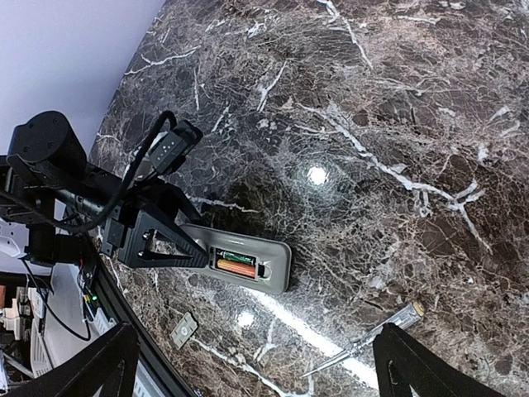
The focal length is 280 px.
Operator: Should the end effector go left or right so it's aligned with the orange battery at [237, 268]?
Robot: That's left.
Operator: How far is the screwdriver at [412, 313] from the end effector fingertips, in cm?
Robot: It measures 15.8 centimeters.
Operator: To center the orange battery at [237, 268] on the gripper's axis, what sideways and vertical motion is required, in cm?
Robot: Move the gripper 1.9 centimeters to the left and 8.6 centimeters down.
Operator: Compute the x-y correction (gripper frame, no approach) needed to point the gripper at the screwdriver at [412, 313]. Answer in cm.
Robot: The sideways and vertical offset from the gripper's axis to the screwdriver at [412, 313] is 12.1 centimeters to the right and 7.5 centimeters down.
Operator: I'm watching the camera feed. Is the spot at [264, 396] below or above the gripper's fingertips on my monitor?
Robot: In the picture, the spot at [264, 396] is below the gripper's fingertips.
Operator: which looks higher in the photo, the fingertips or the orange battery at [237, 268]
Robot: In the photo, the orange battery at [237, 268] appears higher than the fingertips.
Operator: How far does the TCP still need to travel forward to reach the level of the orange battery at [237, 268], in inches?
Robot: About 5.8 inches.
